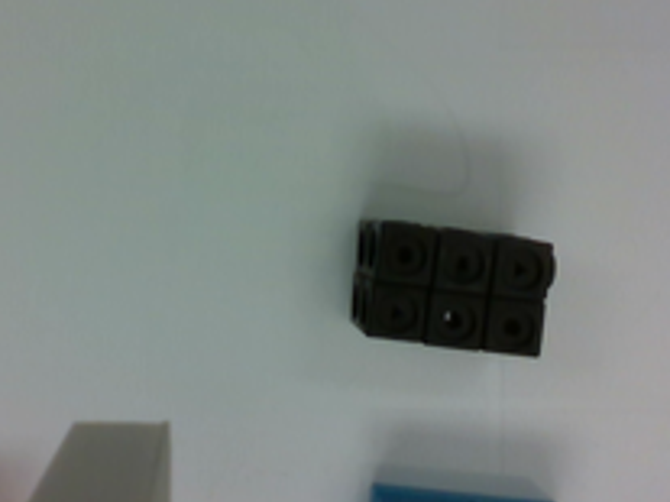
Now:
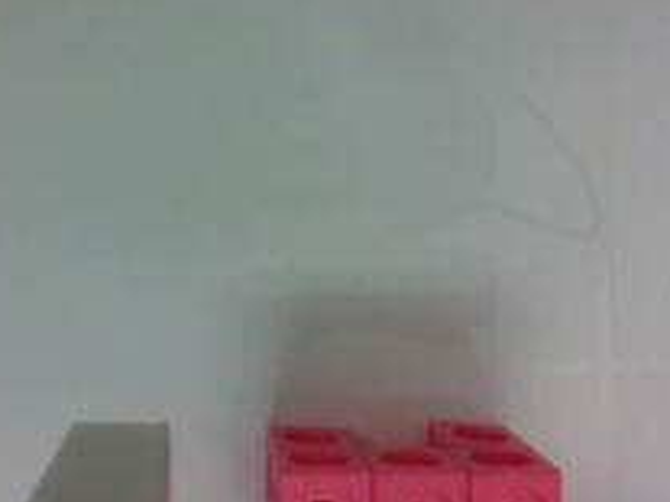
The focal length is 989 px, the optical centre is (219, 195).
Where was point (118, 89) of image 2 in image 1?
out of view
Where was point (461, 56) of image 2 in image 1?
[6, 299]
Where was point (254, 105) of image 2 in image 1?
out of view
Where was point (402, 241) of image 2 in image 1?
out of view
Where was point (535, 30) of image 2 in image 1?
[55, 284]
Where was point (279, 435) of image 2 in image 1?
out of view
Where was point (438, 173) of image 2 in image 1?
out of view
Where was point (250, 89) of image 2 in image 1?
out of view
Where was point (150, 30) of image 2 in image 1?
out of view
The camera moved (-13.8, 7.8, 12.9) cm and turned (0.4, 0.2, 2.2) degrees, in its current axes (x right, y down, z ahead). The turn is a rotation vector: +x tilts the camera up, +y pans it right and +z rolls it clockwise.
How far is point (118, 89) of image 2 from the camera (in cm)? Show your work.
Match in image 1: out of view, so can't triangulate
Depth by eye ≈ 24.1 cm
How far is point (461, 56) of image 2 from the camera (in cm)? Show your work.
Match in image 1: (6, 299)
Lens distortion: small
Without the rotation = (6, 299) rotated by (-0.4, -0.2, -2.2) degrees = (7, 314)
Parallax in x = 7 - 461 = -454 px
Pixels from centre = 7 - 219 = -212 px
Depth = (focal length * move right - pixels from centre * move ahead) / parallax = (989 * (-13.8) - (-212) * 12.9) / (-454) = (-13648.2 - (-2734.8)) / (-454) = -10913.4 / (-454) = 24.0 cm
